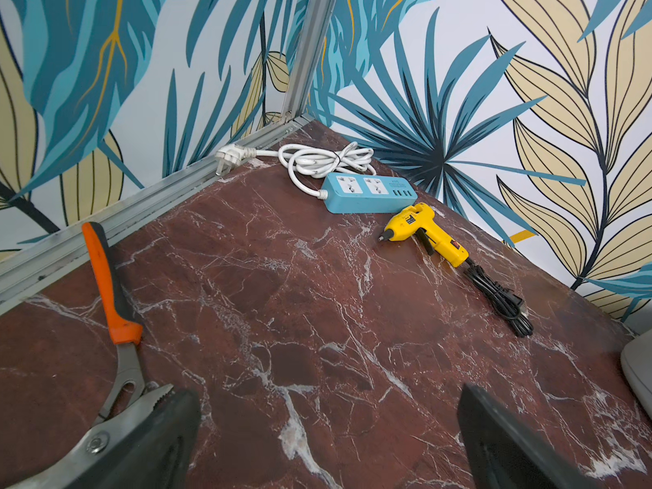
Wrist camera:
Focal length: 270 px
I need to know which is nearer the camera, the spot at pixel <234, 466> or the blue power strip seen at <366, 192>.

The spot at pixel <234, 466>

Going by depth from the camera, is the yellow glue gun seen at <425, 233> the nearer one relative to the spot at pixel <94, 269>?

No

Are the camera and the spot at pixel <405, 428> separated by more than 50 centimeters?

No

